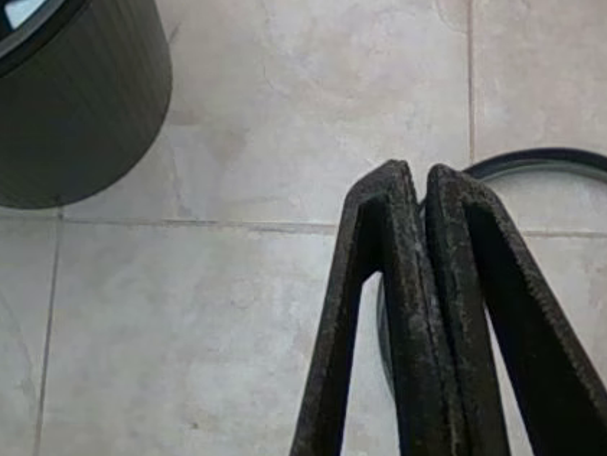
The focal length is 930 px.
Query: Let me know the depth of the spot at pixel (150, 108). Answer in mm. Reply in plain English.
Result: In this image, the depth of the spot at pixel (150, 108) is roughly 640 millimeters.
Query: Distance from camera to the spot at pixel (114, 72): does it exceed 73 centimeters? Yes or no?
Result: no
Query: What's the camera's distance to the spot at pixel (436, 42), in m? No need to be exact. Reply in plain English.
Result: The spot at pixel (436, 42) has a depth from the camera of 0.70 meters.
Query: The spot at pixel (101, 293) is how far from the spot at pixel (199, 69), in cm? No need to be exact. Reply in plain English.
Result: The straight-line distance between the spot at pixel (199, 69) and the spot at pixel (101, 293) is 18 centimeters.
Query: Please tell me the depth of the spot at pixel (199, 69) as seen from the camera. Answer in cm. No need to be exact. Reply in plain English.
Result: The estimated depth of the spot at pixel (199, 69) from the camera is 71 centimeters.
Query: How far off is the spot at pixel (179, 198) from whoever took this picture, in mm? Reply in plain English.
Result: The spot at pixel (179, 198) has a depth from the camera of 685 millimeters.
